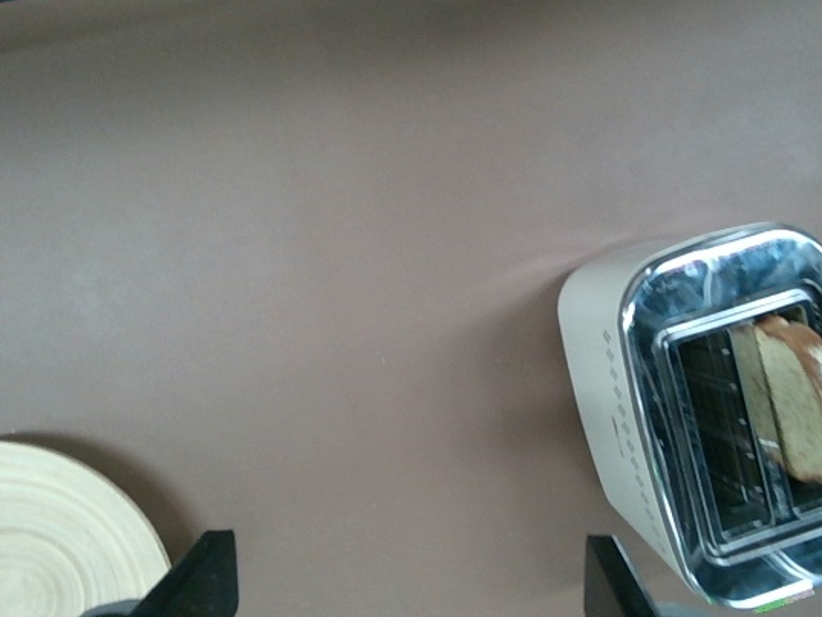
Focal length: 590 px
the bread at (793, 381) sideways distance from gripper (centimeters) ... right 21.6
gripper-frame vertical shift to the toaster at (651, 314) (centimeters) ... up 4.6
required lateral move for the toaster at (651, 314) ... right
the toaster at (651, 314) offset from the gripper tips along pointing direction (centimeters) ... 21.3
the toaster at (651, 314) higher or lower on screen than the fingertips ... higher
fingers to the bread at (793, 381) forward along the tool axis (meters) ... 0.190
